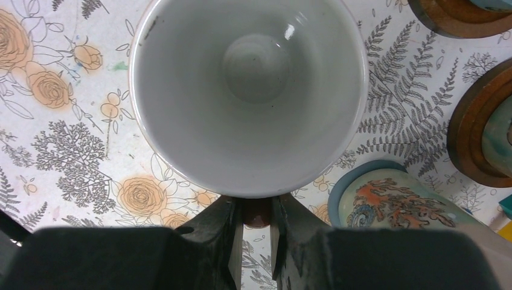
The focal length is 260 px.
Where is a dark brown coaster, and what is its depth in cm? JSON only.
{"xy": [489, 90], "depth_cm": 19.3}
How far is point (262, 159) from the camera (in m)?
0.117
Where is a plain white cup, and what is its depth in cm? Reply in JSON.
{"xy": [221, 51], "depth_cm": 12.6}
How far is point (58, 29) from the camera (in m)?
0.175
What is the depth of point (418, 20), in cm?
18.2
